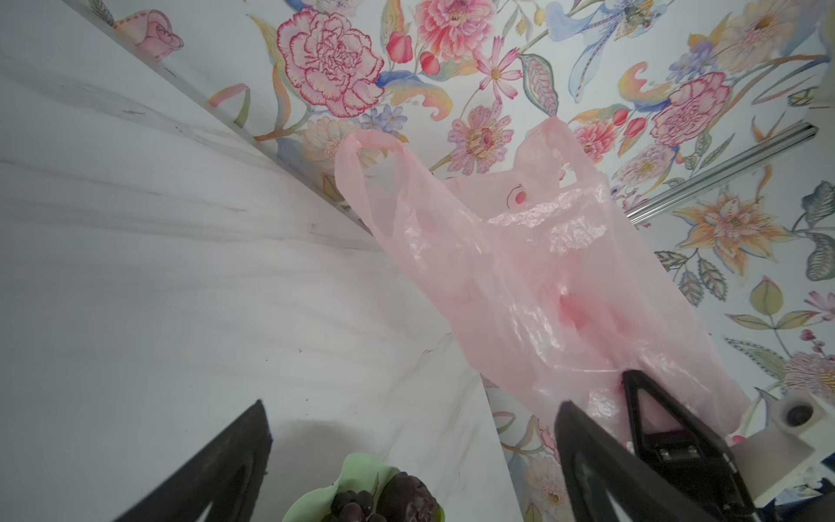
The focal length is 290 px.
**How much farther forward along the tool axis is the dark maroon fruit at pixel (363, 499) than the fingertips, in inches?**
Roughly 3.1 in ahead of the tips.

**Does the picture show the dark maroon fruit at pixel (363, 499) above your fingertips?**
No.

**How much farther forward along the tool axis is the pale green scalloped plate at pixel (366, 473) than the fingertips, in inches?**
Roughly 4.0 in ahead of the tips.

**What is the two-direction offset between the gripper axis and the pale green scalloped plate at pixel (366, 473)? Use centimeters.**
You'd move 4.3 cm left and 21.4 cm down.

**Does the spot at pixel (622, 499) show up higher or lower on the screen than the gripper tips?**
In the frame, the spot at pixel (622, 499) appears lower than the gripper tips.

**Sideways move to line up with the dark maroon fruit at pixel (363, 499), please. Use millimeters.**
It's 42 mm left.

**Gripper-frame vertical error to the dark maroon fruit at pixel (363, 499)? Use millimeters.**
Move 209 mm down.

